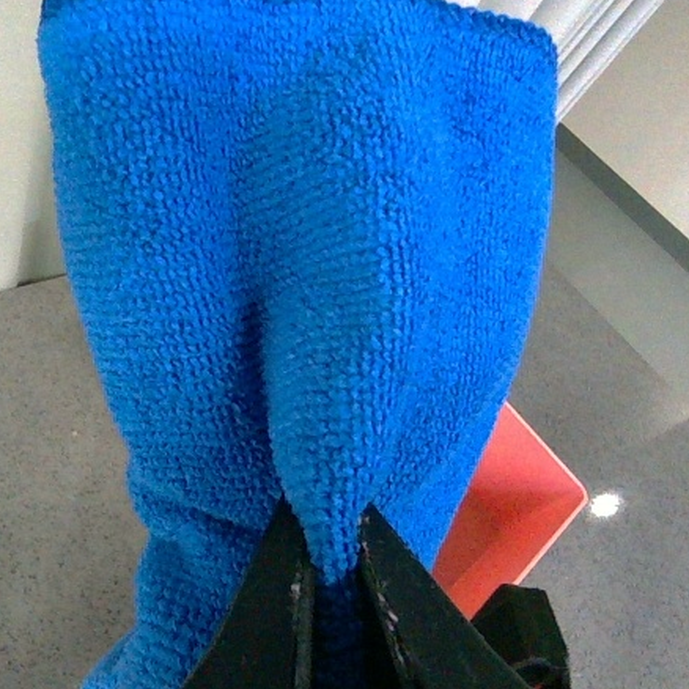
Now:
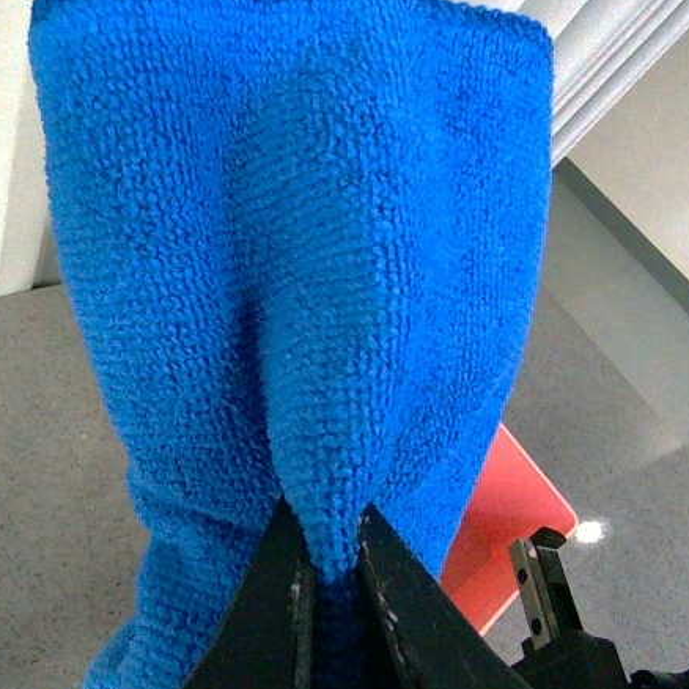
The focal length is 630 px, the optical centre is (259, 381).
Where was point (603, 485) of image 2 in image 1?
[612, 457]
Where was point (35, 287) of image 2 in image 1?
[19, 284]
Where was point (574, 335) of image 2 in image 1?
[577, 306]
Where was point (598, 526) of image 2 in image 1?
[609, 498]
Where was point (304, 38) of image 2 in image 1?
moved
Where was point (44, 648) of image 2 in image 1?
[42, 651]
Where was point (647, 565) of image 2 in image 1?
[661, 536]
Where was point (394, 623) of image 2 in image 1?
on the gripper
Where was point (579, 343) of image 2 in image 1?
[583, 314]
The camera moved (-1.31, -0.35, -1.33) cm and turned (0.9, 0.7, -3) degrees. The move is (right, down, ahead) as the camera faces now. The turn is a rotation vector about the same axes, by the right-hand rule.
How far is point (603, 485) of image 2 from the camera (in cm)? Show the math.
In image 1: (612, 457)
Lens distortion: small
With the camera's turn undone = (612, 457) rotated by (-0.9, -0.7, 3) degrees = (598, 485)
Disparity in x = 598 - 603 = -5 px, too small to triangulate
Depth by eye ≈ 79.1 cm
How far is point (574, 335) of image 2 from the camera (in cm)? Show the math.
In image 1: (577, 306)
Lens distortion: small
With the camera's turn undone = (577, 306) rotated by (-0.9, -0.7, 3) degrees = (570, 333)
Disparity in x = 570 - 574 = -4 px, too small to triangulate
Depth by eye ≈ 98.6 cm
